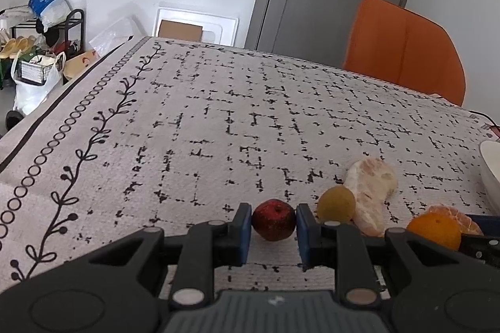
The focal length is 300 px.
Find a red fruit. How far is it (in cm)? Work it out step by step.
Position in the image: (272, 218)
Endpoints: (273, 199), (273, 241)
Apparent size = 241 - 199 = 42 px
Actual size ≈ 2.1 cm
Distance from the camera = focal length * actual size / apparent size = 300 * 2.1 / 42 = 15.0 cm
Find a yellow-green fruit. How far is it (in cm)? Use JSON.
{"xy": [336, 204], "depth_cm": 19.0}
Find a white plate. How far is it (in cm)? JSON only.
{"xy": [499, 157], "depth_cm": 33.2}
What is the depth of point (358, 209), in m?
0.199
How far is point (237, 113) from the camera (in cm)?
28.5
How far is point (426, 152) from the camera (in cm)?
32.8
